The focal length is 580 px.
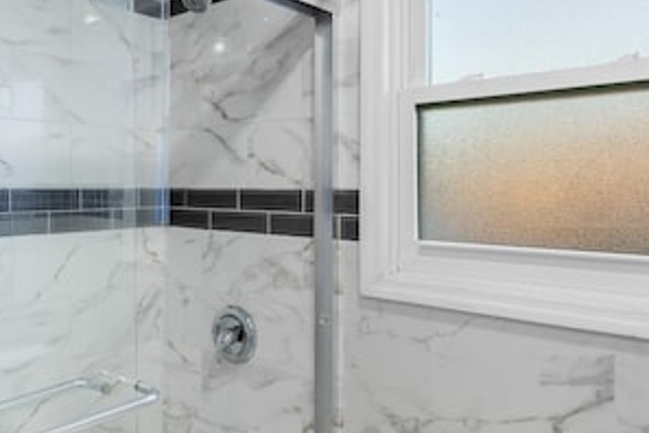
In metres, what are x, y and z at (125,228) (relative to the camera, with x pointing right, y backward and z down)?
(-0.49, -1.35, 0.03)

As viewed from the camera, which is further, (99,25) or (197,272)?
(197,272)

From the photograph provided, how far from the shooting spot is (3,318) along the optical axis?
3.75 ft

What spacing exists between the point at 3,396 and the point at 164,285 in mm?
619

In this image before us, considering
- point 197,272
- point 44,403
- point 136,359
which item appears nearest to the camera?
point 44,403

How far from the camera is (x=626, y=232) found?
1.25 m

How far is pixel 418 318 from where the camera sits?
4.56 ft

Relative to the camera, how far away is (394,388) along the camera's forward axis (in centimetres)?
142

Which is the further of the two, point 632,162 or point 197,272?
point 197,272

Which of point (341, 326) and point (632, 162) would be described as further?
point (341, 326)

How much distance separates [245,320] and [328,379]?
0.28 meters

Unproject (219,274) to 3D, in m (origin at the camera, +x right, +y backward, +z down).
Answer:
(-0.32, -1.67, 0.17)

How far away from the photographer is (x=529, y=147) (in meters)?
1.34

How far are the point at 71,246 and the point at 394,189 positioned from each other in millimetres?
759

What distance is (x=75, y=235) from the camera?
123 centimetres

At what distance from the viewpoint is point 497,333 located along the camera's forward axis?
1.30 m

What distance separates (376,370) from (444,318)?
0.70 ft

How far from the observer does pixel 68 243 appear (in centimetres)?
123

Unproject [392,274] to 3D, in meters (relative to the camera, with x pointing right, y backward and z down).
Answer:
(0.13, -1.42, 0.13)

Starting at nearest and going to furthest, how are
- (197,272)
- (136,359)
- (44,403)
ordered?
(44,403), (136,359), (197,272)

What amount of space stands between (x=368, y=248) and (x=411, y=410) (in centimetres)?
37

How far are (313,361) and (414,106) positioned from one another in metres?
0.68

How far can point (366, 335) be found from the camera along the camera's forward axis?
4.76ft
